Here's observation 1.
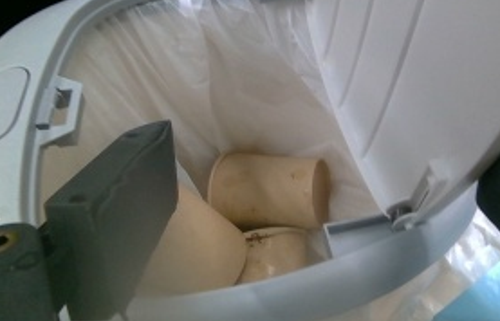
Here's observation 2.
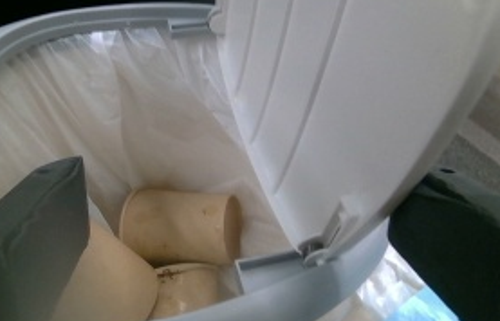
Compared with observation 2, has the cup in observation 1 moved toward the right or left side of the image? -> right
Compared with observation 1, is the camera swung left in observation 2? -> no
